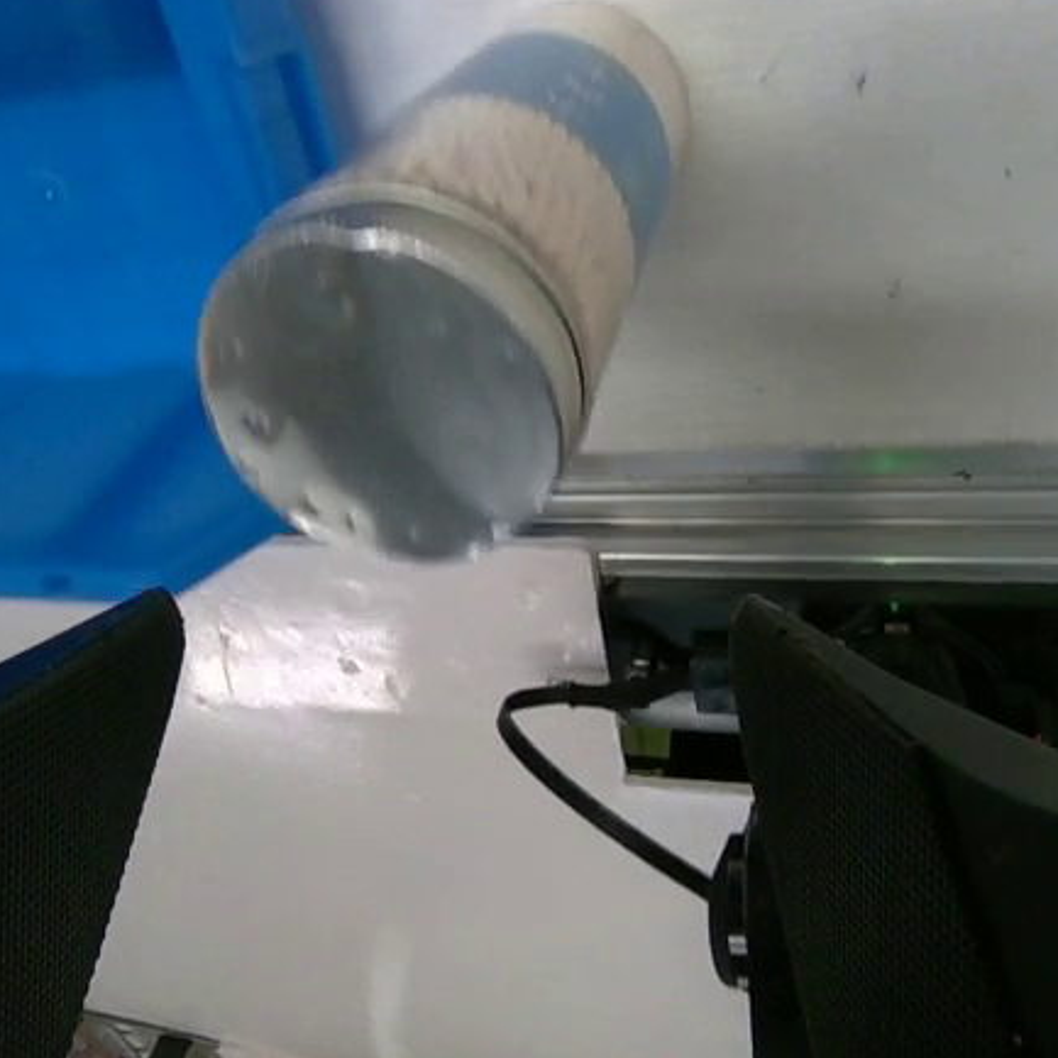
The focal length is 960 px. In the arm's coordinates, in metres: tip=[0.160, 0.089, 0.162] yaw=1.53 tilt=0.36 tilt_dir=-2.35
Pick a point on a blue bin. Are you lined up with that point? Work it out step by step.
Blue bin: at (8, 128)
Where the gripper would land: (623, 246)
Offset right in the picture ≈ -0.195 m
Offset up in the picture ≈ 0.018 m
Picture right, in the arm's axes = (cos(yaw), sin(yaw)) = (cos(1.53), sin(1.53)) = (0.041, 0.999)
Picture up, in the arm's axes = (-sin(yaw), cos(yaw)) = (-0.999, 0.041)
Move = offset right × picture right + offset up × picture up = -0.195 × (0.041, 0.999) + 0.018 × (-0.999, 0.041) = (-0.026, -0.194) m
New position = tip + move = (0.160, 0.089) + (-0.026, -0.194) = (0.134, -0.105) m
Distance to move = √((-0.026)² + (-0.194)²) = 0.196 m
Lined up (within 0.02 m)? 0.196 ≥ 0.02, so no
